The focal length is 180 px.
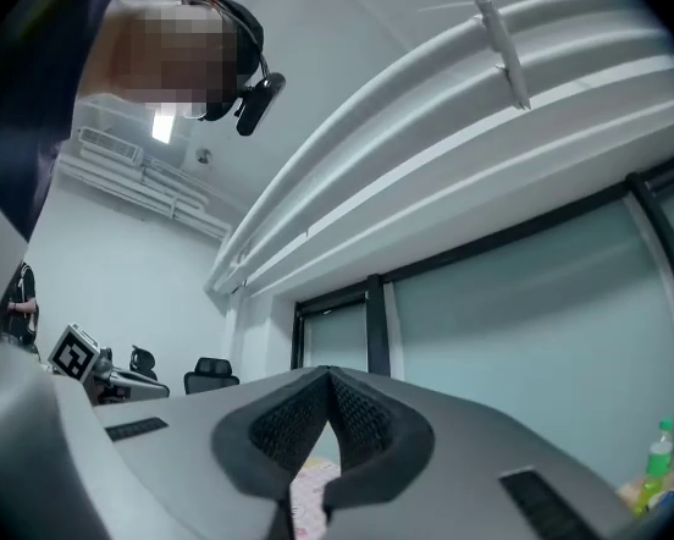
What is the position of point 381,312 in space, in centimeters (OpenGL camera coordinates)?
(27.9, -26.3, -111.7)

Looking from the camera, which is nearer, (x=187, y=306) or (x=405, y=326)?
(x=405, y=326)

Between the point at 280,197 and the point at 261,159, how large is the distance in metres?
1.444

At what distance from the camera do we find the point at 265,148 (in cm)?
173.2

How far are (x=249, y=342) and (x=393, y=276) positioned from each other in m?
1.569

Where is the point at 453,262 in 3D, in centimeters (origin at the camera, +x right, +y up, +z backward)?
(65.3, 4.8, -93.4)

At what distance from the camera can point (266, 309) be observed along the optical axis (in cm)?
167.0

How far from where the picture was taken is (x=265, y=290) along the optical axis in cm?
184.1

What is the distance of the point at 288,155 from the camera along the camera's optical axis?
5.984 ft

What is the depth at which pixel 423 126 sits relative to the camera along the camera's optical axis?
21.96 inches

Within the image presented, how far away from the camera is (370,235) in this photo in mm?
1016

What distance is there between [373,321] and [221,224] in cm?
211.3

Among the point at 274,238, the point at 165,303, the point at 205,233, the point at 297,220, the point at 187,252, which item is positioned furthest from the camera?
the point at 205,233

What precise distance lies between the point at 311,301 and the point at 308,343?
1.324 ft

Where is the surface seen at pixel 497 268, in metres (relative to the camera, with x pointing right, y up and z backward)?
(0.814, 0.015, -0.764)

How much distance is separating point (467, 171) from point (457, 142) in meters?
0.151

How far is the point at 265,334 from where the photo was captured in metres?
1.535

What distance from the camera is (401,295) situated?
3.715 ft

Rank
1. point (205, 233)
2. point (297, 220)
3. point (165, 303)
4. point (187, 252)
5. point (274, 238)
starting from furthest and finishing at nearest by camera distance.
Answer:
point (205, 233)
point (187, 252)
point (165, 303)
point (274, 238)
point (297, 220)

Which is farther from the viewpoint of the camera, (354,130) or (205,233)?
(205,233)

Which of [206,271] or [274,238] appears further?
[206,271]

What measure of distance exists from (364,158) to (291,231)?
613 millimetres

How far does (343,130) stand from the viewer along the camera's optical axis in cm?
58.8
